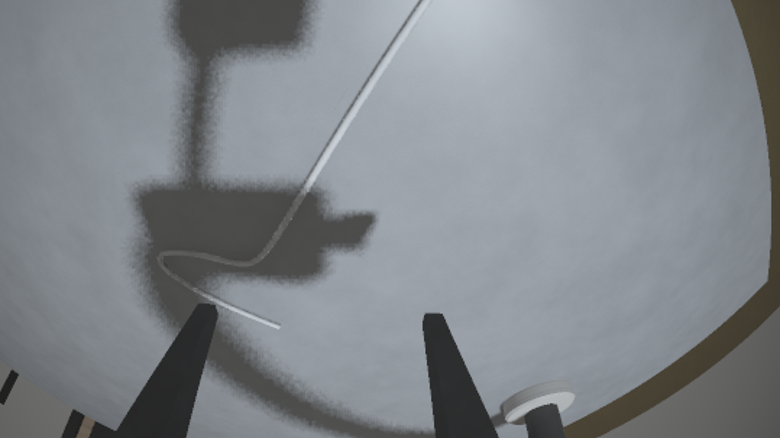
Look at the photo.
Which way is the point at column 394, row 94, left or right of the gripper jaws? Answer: right
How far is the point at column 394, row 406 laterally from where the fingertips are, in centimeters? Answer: right by 6.1 cm
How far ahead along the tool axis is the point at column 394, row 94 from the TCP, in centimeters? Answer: roughly 7.7 cm
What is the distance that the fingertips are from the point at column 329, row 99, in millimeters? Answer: roughly 97 mm
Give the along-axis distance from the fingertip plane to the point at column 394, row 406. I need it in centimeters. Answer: roughly 8.6 cm
